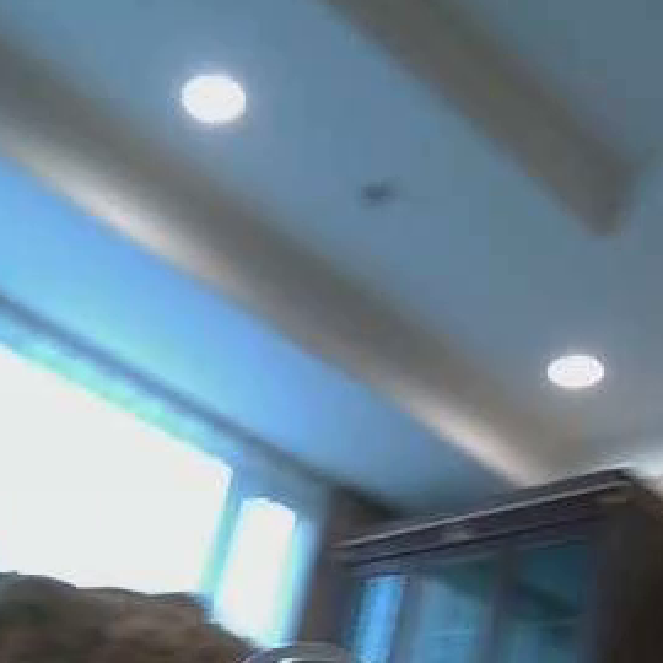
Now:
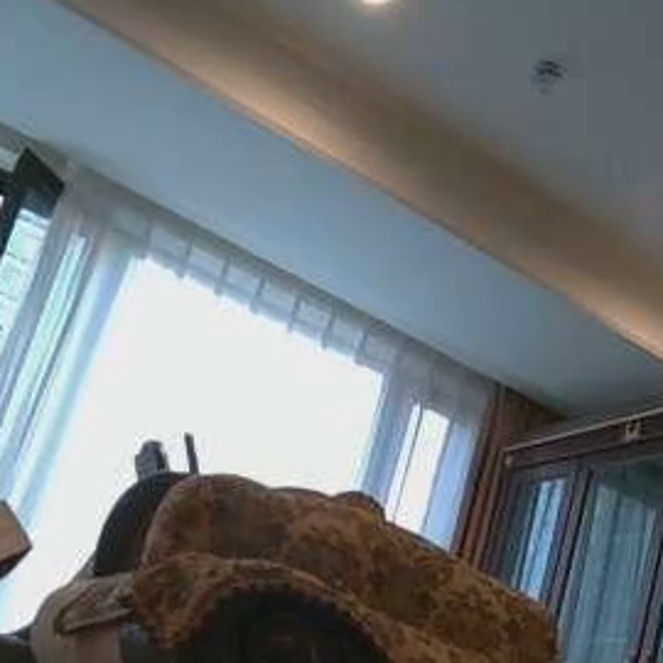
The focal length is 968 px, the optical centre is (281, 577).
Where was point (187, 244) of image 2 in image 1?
[27, 334]
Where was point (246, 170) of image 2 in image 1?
[88, 266]
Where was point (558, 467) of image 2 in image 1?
[390, 564]
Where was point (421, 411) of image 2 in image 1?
[261, 506]
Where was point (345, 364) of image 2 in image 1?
[186, 457]
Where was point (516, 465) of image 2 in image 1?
[350, 561]
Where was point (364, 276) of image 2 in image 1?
[205, 373]
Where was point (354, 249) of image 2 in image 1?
[195, 347]
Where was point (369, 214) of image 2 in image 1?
[209, 315]
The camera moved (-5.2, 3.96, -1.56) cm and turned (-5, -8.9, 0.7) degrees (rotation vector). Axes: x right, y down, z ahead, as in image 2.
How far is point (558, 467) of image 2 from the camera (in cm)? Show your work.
In image 1: (390, 564)
Lens distortion: small
Corrected for the turn = (390, 564) rotated by (5, 8.9, -0.7) degrees = (547, 475)
Parallax in x = 547 - 558 = -11 px
Pixels from centre = 547 - 281 = 266 px
Depth = (focal length * move right - pixels from centre * move ahead) / parallax = (968 * (-5.2) - 266 * (-1.56)) / (-11) = (-5033.6 - (-414.96)) / (-11) = -4618.64 / (-11) = 419.9 cm
